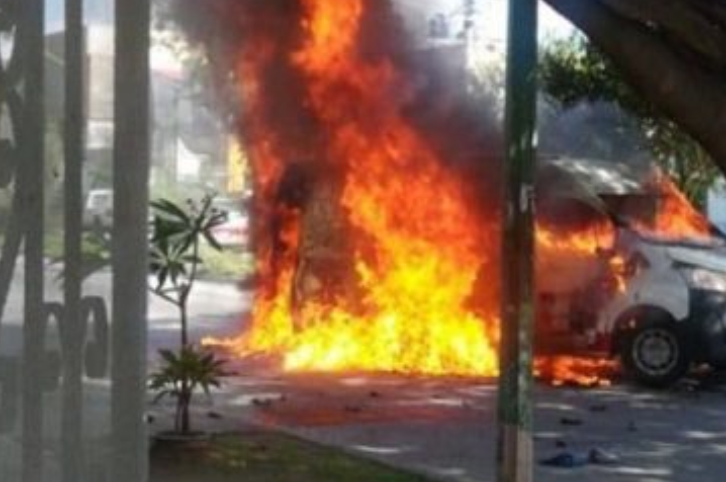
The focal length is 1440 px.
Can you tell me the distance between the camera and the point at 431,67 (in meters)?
16.1

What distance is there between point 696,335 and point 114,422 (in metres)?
11.5

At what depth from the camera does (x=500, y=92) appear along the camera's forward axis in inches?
670

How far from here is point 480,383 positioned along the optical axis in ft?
45.0

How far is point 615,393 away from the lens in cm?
1329

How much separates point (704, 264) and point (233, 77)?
5813 mm

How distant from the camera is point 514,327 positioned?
783 centimetres

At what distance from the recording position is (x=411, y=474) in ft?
30.1

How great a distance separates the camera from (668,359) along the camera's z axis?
44.7 feet

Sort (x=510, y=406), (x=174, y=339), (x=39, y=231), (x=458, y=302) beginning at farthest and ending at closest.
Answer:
(x=174, y=339), (x=458, y=302), (x=510, y=406), (x=39, y=231)

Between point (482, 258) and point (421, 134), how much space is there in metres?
1.57

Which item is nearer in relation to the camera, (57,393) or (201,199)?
(57,393)

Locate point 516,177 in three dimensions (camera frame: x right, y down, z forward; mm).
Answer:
(832, -345, 7799)

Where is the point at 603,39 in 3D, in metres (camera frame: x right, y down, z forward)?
(0.92, -0.77, 5.48)

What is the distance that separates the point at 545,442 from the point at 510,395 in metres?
3.00

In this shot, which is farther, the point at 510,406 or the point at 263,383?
the point at 263,383

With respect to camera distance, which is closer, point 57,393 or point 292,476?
point 57,393

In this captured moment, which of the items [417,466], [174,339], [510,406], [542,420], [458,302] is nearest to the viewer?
[510,406]

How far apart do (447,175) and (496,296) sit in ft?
4.95

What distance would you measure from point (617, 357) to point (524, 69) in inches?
266

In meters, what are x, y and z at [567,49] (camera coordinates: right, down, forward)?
(2.46, -2.30, 17.37)

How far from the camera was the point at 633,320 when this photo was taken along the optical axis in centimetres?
1386

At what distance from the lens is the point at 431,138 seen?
1528cm
